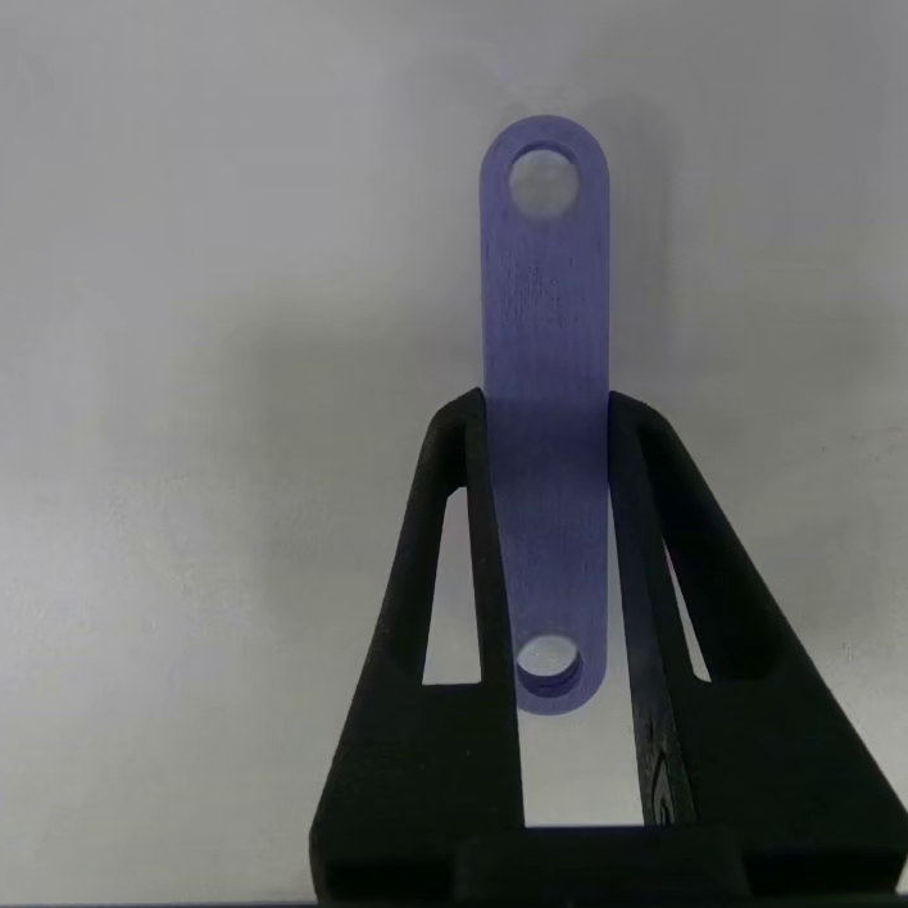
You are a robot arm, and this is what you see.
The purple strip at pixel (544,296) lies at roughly 11 cm from the camera.
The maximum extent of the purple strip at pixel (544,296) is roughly 9 cm.
